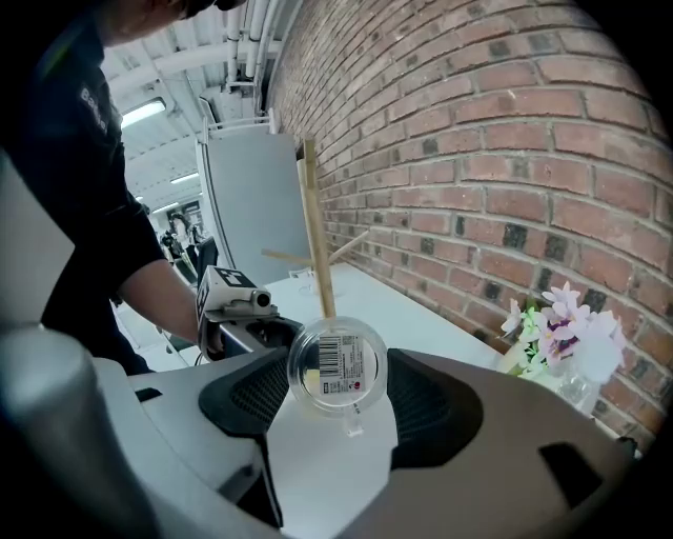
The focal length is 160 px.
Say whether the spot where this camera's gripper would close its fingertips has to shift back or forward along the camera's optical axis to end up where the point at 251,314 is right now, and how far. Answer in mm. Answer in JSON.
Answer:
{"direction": "forward", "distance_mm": 80}

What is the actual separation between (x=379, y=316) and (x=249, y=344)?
13.36 inches

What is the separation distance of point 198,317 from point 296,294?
16.03 inches

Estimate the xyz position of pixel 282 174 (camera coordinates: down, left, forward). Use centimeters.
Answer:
(-57.0, 32.0, 81.8)

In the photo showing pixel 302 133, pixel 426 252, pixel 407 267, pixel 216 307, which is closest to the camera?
pixel 216 307

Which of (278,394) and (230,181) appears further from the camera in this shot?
(230,181)

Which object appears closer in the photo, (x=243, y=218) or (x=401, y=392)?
(x=401, y=392)

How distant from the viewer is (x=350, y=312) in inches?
17.33

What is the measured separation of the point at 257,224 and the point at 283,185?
0.28 meters

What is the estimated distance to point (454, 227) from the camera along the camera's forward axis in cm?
29.0

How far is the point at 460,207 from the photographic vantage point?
0.27m

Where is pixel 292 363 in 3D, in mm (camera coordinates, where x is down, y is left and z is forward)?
(57, 28, 89)

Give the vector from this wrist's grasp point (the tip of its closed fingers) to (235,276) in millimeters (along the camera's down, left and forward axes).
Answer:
(-47, 140, 100)

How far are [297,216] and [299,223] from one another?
0.05 meters

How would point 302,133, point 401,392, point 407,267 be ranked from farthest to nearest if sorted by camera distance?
1. point 302,133
2. point 407,267
3. point 401,392

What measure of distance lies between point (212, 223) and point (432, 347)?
1063mm

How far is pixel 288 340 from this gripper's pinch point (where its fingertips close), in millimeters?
104

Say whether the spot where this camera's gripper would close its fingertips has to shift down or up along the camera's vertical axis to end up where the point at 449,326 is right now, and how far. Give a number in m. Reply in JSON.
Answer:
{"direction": "down", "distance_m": 0.081}

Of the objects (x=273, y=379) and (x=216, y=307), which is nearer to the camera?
(x=273, y=379)

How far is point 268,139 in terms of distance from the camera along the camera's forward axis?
711 mm

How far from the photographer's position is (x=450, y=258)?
1.047 ft

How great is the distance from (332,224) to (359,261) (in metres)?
0.26

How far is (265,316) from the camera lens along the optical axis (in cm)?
19.6

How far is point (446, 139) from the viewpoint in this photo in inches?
9.03

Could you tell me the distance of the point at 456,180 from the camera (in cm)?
25.0

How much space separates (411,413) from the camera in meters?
0.06

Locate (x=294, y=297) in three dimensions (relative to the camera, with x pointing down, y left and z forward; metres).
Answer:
(0.090, 0.149, 0.547)
